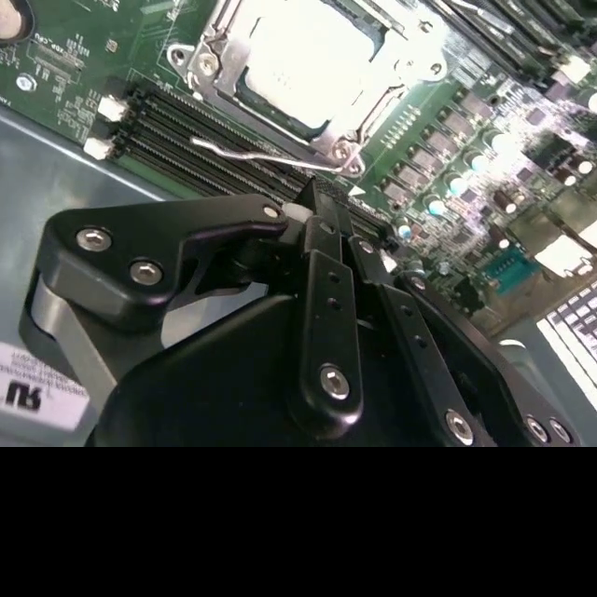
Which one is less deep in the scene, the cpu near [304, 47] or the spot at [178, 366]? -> spot at [178, 366]
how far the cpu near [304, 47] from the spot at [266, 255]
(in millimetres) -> 88
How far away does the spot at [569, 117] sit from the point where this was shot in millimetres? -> 169
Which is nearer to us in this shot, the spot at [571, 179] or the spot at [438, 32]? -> spot at [438, 32]
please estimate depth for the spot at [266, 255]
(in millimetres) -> 112
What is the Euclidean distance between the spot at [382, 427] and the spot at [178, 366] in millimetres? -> 38
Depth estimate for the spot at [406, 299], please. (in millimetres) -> 101
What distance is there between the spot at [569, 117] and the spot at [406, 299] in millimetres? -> 137
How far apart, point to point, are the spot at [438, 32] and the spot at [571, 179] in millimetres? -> 95
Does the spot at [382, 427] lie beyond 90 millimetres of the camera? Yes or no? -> No
